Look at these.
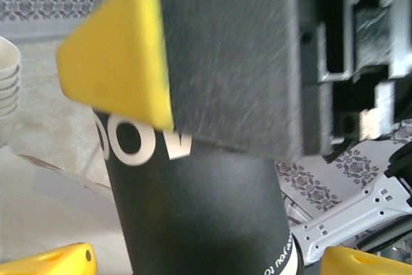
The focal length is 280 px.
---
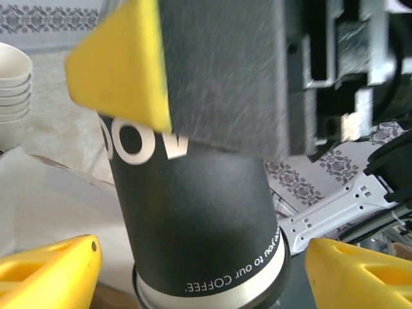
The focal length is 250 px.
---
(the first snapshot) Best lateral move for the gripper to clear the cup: right.
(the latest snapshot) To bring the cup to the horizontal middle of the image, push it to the right.
